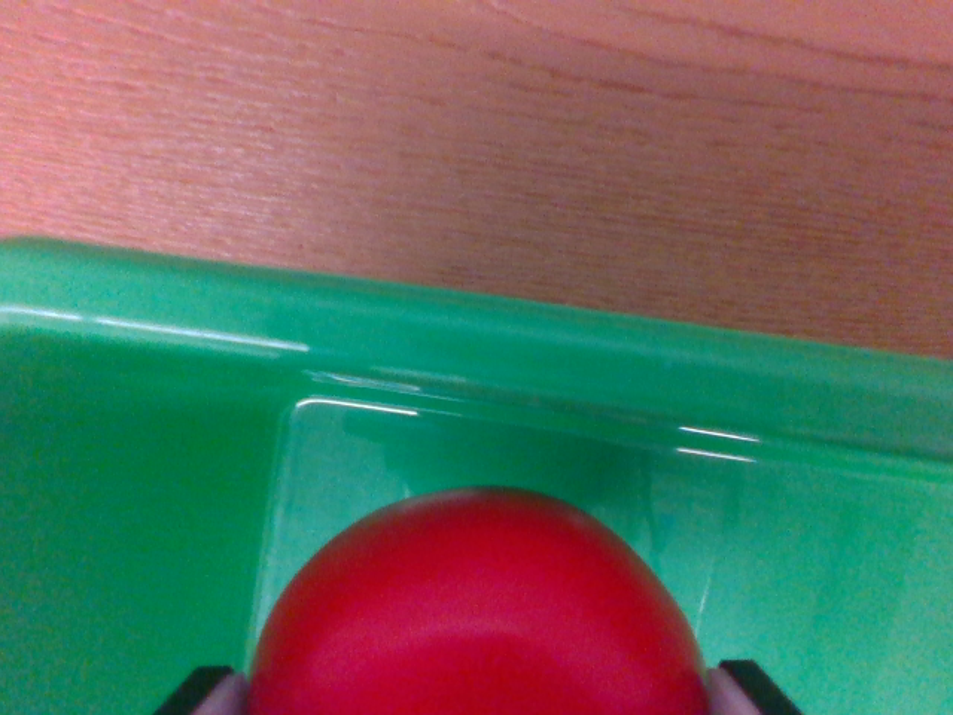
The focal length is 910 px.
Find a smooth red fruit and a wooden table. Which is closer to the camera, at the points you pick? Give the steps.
Smooth red fruit: at (477, 626), depth ~ 12.5 cm
Wooden table: at (477, 134), depth ~ 24.5 cm
Comparison: 12.5 < 24.5
Closer to the camera: smooth red fruit
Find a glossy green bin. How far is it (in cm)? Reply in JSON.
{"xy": [134, 492], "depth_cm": 18.5}
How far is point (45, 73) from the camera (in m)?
0.249
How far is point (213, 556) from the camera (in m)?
0.228
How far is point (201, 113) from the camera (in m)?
0.247
